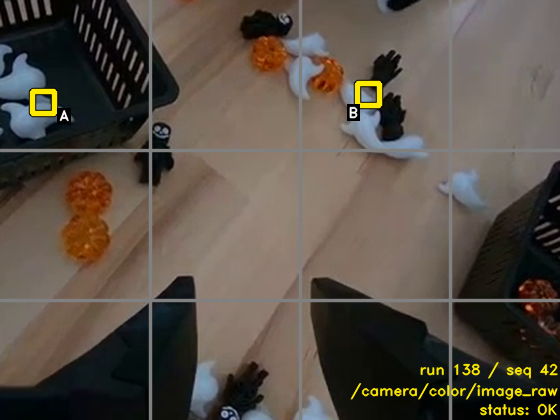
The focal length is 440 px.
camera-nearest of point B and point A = point A
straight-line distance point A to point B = 21 centimetres
